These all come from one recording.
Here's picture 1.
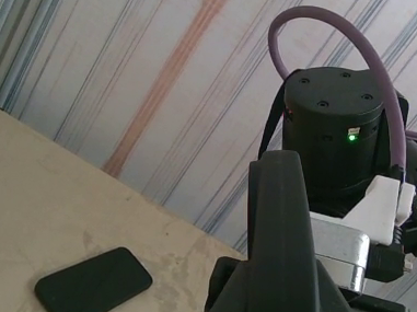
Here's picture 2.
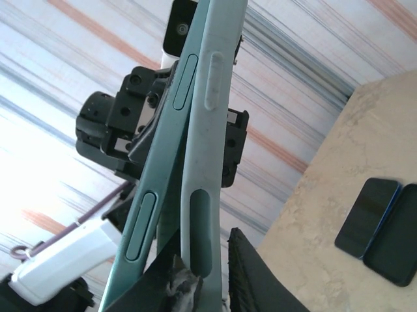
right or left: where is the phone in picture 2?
right
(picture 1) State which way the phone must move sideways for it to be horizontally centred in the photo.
right
